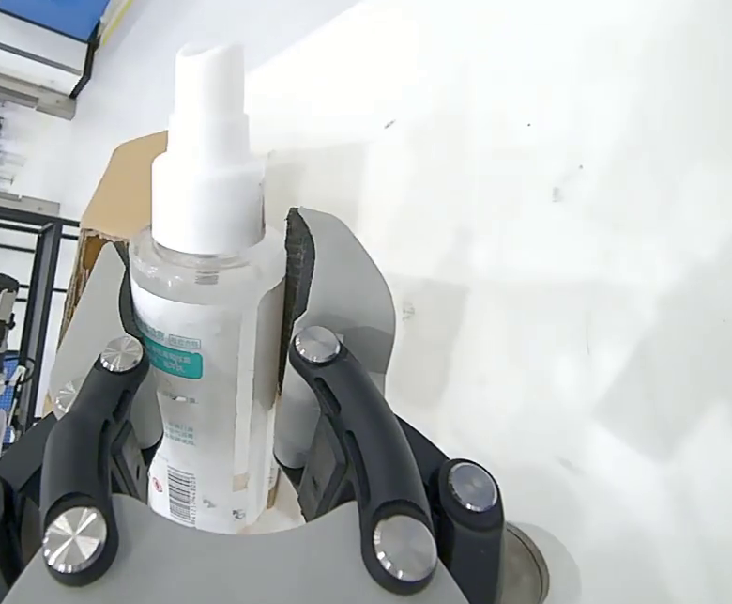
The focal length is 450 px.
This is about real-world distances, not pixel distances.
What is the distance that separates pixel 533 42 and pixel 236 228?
32.3 centimetres

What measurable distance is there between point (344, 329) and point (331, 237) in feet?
0.086

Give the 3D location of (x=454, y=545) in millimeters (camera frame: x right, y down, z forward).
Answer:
(12, 35, 73)

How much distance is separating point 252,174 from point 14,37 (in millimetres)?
5418

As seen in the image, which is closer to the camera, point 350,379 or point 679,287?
point 350,379

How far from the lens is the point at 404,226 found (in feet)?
1.289

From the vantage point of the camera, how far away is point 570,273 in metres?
0.305

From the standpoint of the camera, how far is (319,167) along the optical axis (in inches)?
18.61

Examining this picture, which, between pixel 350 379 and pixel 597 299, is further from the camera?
pixel 597 299

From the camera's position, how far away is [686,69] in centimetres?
26.6

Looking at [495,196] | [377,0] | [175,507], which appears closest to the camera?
[175,507]

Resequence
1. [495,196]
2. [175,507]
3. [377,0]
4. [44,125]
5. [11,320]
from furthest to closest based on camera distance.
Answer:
[44,125], [11,320], [377,0], [495,196], [175,507]

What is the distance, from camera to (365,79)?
0.436 m

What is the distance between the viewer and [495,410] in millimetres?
333

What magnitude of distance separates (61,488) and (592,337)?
29.2cm

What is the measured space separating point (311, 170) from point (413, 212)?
15.4 cm

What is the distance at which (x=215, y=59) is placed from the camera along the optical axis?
0.081 meters

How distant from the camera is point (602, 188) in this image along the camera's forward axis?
29.4 centimetres

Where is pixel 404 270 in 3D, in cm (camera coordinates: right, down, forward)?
(2.8, -2.4, 39.0)

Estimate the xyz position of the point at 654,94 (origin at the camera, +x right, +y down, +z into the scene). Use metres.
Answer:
(0.166, -0.118, 0.277)

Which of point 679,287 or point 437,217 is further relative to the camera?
point 437,217

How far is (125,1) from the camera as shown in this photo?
3511mm

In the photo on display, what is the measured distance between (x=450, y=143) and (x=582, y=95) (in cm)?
9.7
